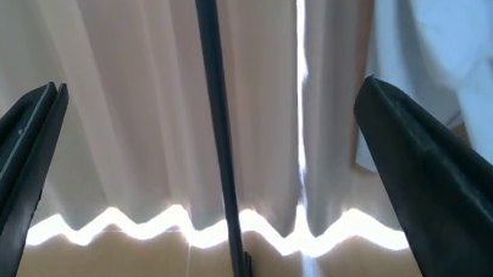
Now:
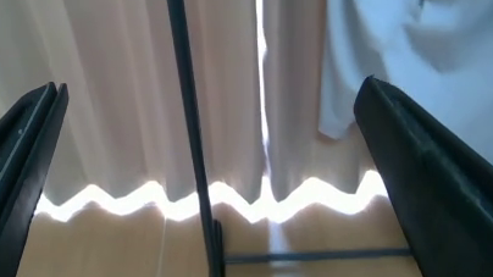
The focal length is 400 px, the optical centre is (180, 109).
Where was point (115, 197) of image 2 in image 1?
[136, 221]
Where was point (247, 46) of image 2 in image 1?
[285, 68]
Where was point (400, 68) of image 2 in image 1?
[483, 111]
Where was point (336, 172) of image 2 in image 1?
[378, 204]
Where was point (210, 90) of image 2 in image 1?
[242, 114]
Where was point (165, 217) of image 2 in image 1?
[189, 245]
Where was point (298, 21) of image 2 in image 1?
[344, 40]
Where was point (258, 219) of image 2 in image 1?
[290, 251]
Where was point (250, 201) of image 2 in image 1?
[284, 235]
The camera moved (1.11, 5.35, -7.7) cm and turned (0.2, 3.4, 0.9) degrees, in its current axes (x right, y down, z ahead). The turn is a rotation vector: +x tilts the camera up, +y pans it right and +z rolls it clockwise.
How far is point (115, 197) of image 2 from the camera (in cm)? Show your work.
Match in image 1: (136, 221)
Lens distortion: small
With the camera's turn undone = (136, 221) rotated by (-0.2, -3.4, -0.9) degrees = (114, 224)
Disparity in y = 224 - 197 = 27 px
Pixels from centre = 224 - 109 = 115 px
Depth = (focal length × move down - pixels from centre × move ahead) / disparity = (400 × 5.35 - 115 × (-7.7)) / 27 = (2140 - (-885.5)) / 27 = 3025.5 / 27 = 112.1 cm
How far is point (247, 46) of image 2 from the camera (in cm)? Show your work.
Match in image 1: (285, 68)
Lens distortion: small
With the camera's turn undone = (285, 68) rotated by (-0.2, -3.4, -0.9) degrees = (259, 69)
Disparity in y = 69 - 46 = 23 px
Pixels from centre = 69 - 109 = -40 px
Depth = (focal length × move down - pixels from centre × move ahead) / disparity = (400 × 5.35 - (-40) × (-7.7)) / 23 = (2140 - 308) / 23 = 1832 / 23 = 79.7 cm
